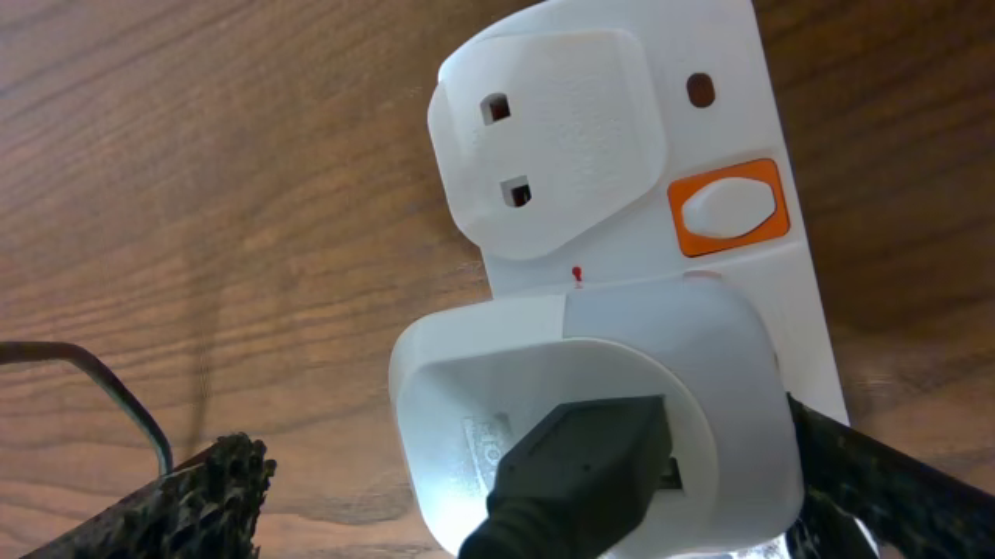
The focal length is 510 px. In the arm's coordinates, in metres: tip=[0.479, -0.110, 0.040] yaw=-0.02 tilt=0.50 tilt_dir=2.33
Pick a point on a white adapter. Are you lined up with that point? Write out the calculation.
White adapter: pixel (607, 126)
Going straight down, the gripper lands at: (491, 461)
Gap right in the image ≈ 0.017 m
Gap up in the image ≈ 0.064 m
Image right, in the arm's axes = (cos(yaw), sin(yaw)) = (cos(-0.02), sin(-0.02)) = (1.000, -0.020)
Image up, in the arm's axes = (-sin(yaw), cos(yaw)) = (0.020, 1.000)
Move = gap right * image right + gap up * image up = 0.017 * (1.000, -0.020) + 0.064 * (0.020, 1.000) = (0.018, 0.064) m
Goal = tip + move = (0.479, -0.110) + (0.018, 0.064) = (0.497, -0.046) m
Distance to move = sqrt(0.018^2 + 0.064^2) = 0.066 m
Lined up (within 0.02 m)? 0.066 >= 0.02, so no
